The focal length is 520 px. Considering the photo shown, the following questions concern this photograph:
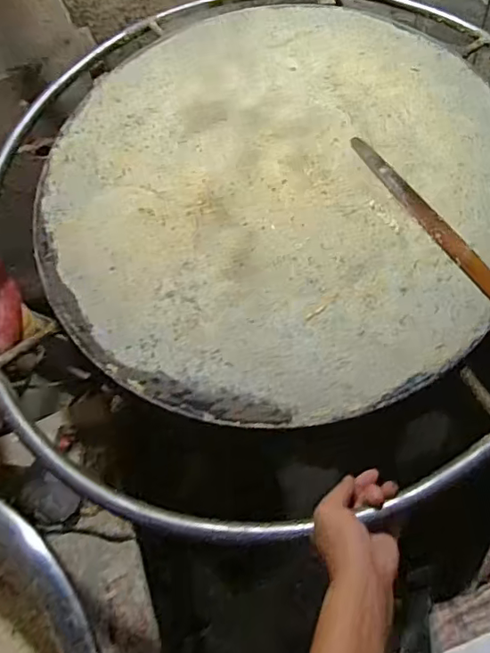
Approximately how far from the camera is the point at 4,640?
718mm

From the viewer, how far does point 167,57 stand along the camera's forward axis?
29.73 inches

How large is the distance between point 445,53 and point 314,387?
536 mm

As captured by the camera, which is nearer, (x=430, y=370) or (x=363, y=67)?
(x=430, y=370)

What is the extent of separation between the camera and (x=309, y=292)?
1.989 feet

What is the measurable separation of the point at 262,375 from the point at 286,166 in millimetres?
269

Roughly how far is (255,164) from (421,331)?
0.304 metres

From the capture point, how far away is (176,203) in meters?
0.671

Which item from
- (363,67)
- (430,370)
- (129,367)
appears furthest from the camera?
(363,67)

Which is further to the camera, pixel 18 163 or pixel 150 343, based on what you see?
pixel 18 163

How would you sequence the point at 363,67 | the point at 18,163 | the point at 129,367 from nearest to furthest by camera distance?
the point at 129,367 → the point at 363,67 → the point at 18,163

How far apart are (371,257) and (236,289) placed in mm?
164

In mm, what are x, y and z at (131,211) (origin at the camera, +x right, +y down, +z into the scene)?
(-138, -153, 675)

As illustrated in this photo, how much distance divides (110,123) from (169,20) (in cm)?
24.5

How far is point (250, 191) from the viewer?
0.657 meters

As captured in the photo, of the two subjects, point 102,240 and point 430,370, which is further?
point 102,240

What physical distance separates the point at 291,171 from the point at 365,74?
20.6 cm

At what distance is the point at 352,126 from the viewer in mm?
665

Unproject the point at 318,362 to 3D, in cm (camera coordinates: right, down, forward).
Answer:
(8.4, 3.1, 58.8)

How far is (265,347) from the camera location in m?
0.600

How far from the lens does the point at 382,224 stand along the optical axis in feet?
2.012

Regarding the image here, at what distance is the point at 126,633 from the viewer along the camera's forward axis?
0.760m

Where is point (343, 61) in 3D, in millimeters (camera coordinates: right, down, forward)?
(144, -402, 704)
